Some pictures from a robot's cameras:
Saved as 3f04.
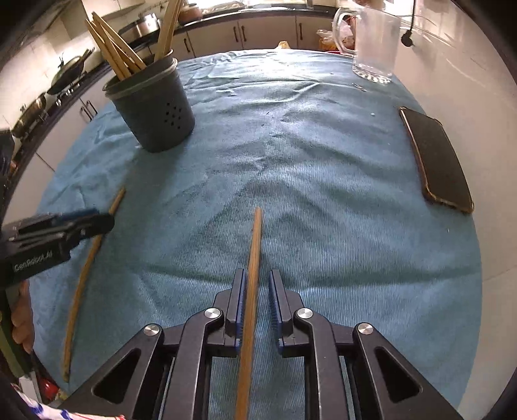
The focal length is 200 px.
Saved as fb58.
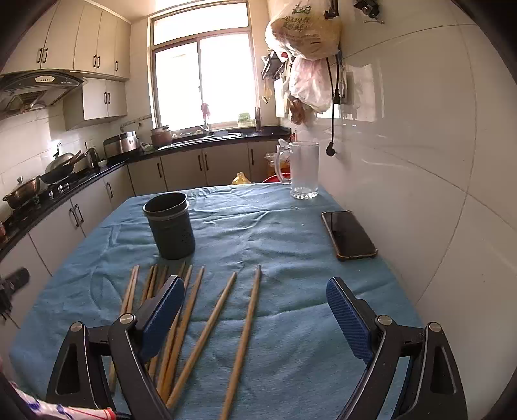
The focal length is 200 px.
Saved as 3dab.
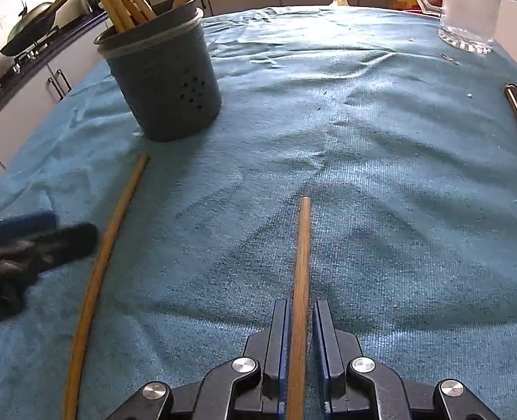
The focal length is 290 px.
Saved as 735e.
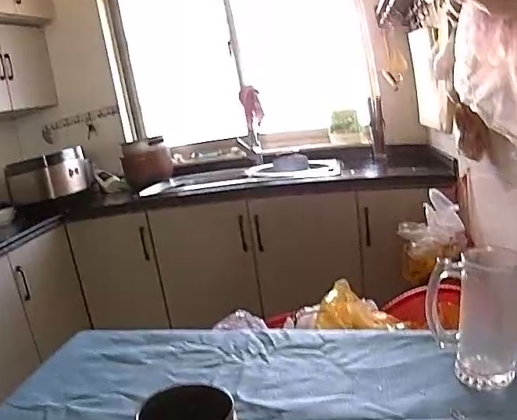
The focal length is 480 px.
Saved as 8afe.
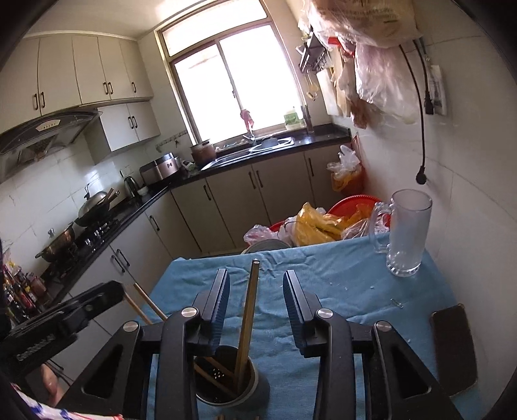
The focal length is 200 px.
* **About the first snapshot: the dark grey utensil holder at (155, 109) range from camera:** 0.153 metres
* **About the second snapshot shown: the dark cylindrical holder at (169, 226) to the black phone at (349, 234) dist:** 0.327 metres
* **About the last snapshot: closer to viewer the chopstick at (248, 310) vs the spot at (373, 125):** the chopstick at (248, 310)
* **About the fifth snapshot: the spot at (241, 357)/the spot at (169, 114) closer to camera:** the spot at (241, 357)
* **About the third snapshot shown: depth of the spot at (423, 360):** 0.098 metres
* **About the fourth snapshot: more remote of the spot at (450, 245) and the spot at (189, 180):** the spot at (189, 180)
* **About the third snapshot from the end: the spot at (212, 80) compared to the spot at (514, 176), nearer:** the spot at (514, 176)
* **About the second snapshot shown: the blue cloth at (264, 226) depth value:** 0.420 metres
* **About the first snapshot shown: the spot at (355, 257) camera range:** 0.126 metres
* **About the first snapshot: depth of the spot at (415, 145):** 0.158 metres
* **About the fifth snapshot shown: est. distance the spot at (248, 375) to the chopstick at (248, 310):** 0.095 metres
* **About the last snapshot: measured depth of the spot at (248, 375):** 0.183 metres
